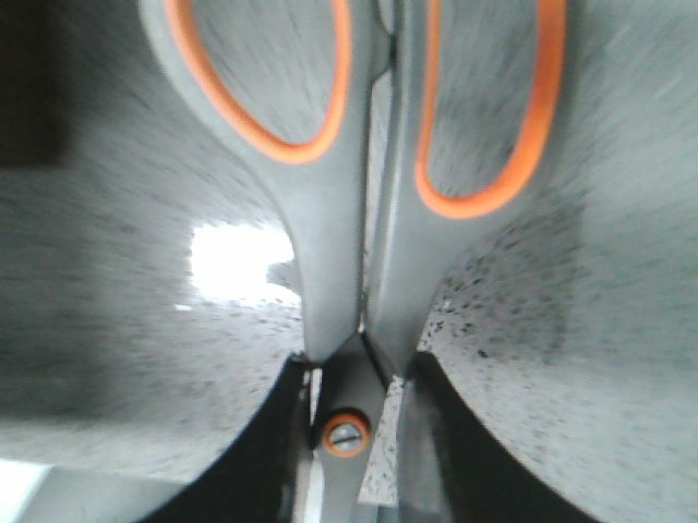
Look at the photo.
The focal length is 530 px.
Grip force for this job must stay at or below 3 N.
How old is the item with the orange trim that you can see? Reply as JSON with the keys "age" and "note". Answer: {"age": null, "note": "The item's age can't be told from the photo."}
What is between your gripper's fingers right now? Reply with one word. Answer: Scissors
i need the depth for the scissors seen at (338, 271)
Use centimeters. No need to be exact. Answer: 10 cm.
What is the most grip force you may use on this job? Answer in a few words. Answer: At most 3 N.
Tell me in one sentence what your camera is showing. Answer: A pair of grey scissors with orange-lined handle loops is held between dark gripper fingers above a blurry, speckled grey surface.
